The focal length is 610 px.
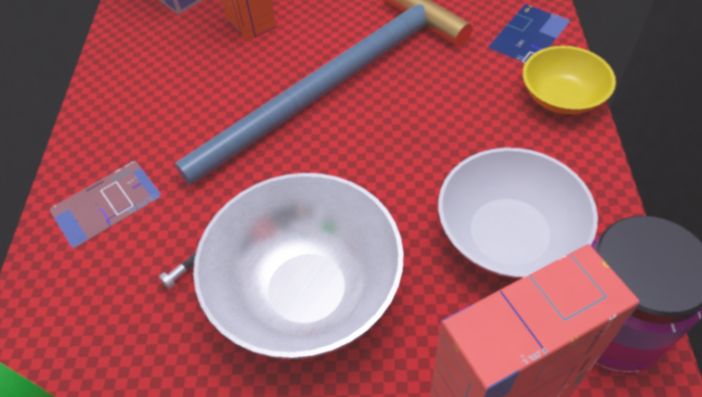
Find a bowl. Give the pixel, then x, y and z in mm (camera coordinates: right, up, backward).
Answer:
(568, 79), at (216, 118, -606)

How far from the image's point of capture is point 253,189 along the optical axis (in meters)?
0.49

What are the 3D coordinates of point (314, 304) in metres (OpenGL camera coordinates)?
(-0.029, -0.083, -0.481)

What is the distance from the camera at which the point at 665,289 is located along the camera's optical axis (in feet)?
1.22

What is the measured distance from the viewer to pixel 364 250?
0.49m

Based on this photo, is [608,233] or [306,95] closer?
[608,233]

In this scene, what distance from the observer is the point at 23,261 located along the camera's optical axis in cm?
52.4

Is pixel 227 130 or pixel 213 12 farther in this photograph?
pixel 213 12

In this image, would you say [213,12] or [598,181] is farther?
[213,12]

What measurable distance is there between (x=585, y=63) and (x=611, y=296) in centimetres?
36.9

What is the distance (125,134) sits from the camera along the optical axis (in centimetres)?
60.3

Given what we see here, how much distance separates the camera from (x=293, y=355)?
0.41m

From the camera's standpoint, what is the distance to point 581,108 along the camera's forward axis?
0.55m

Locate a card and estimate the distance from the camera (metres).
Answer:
(104, 203), 0.554 metres

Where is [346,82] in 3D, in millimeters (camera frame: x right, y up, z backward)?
(-4, 119, -627)

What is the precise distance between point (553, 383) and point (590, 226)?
170 mm

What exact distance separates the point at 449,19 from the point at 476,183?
0.674 feet

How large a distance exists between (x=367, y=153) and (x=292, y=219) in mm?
106

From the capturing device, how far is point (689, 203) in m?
1.05

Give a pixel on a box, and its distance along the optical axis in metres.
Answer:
(529,340), 0.283 metres

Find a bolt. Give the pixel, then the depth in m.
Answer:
(177, 272), 0.497 m
